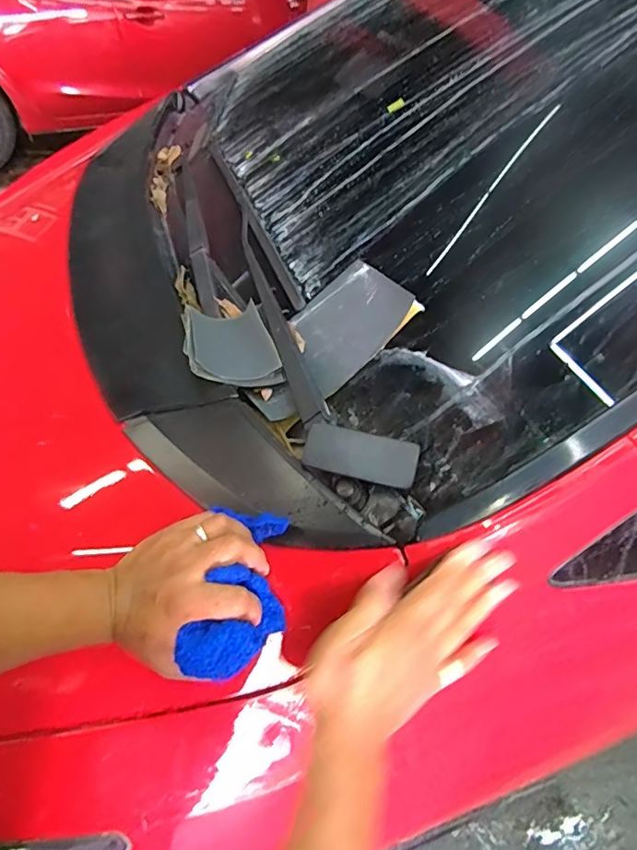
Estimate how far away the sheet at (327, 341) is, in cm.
63.9
